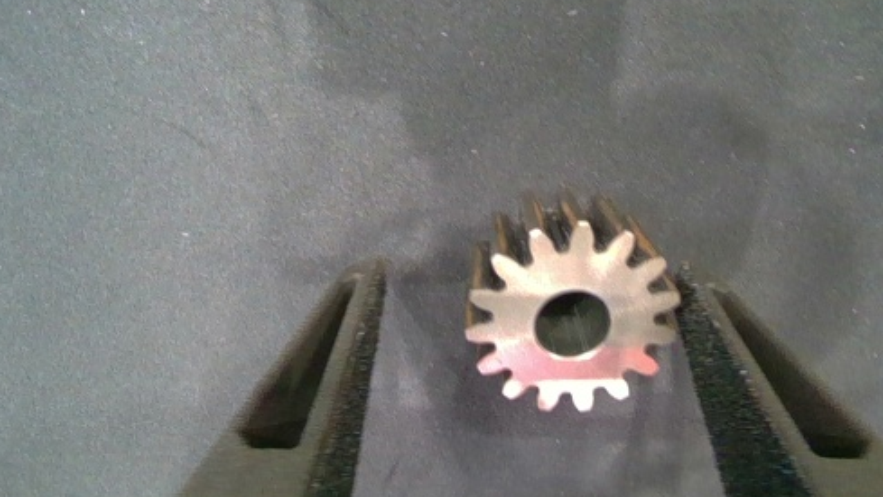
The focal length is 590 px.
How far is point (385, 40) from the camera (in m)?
0.115
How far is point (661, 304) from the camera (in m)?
0.113
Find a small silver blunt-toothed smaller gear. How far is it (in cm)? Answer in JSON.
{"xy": [575, 297], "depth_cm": 12.3}
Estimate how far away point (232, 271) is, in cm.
13.6
